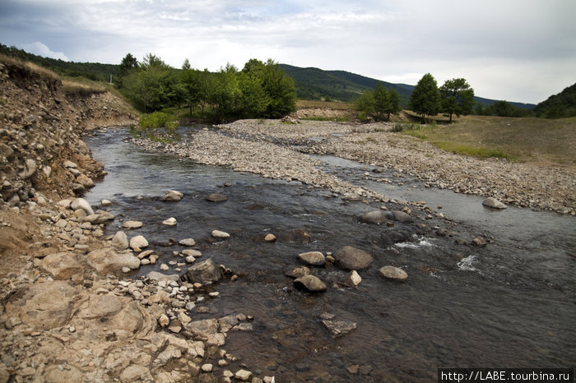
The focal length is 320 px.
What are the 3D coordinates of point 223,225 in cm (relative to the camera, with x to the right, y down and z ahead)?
(-257, 136, 1281)

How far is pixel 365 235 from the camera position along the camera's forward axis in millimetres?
12664

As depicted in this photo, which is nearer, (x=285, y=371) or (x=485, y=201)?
(x=285, y=371)

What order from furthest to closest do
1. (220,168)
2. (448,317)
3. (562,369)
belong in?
(220,168), (448,317), (562,369)

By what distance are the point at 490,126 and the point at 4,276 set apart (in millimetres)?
65185

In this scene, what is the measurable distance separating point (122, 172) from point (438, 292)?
752 inches

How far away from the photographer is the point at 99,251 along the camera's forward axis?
30.3 feet

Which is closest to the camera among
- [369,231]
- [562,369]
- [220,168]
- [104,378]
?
[104,378]

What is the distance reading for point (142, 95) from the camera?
202 feet

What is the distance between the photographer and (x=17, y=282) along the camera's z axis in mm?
6559

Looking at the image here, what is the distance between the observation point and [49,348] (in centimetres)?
532

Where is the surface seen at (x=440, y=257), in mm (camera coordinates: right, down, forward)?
(5272, 2288, 11125)

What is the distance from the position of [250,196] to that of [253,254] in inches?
256

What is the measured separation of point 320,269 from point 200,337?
4.36m

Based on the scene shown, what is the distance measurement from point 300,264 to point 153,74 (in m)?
63.7

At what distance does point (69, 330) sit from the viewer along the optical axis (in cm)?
591

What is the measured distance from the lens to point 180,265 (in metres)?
9.52

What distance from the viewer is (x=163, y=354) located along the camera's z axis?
236 inches

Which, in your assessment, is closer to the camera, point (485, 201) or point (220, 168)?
point (485, 201)

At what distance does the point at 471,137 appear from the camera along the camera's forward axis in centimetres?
4497

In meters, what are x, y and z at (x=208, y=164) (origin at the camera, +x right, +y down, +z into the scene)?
(-6.02, -2.03, 24.42)

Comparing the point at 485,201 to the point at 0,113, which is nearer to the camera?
the point at 0,113

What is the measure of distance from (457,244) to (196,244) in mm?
9640
